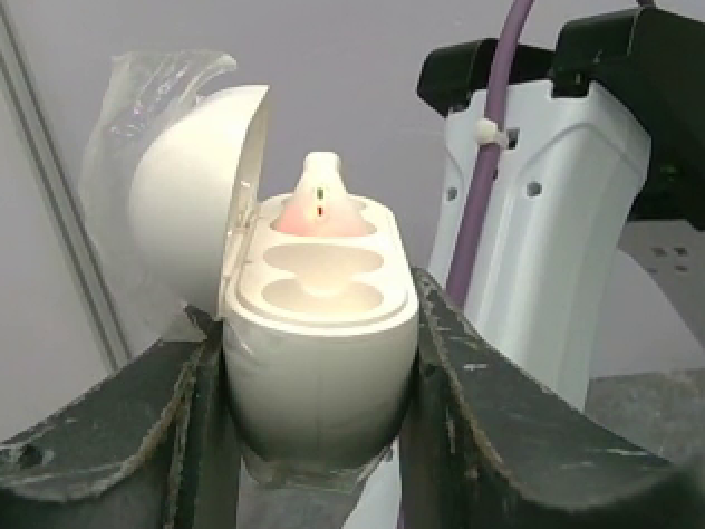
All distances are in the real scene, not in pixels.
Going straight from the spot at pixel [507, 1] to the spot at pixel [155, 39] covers 15.2 inches.
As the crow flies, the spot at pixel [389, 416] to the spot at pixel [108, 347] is 41.3 inches.
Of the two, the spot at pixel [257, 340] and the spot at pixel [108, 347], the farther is the spot at pixel [108, 347].
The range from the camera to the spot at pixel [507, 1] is 31.3 inches.
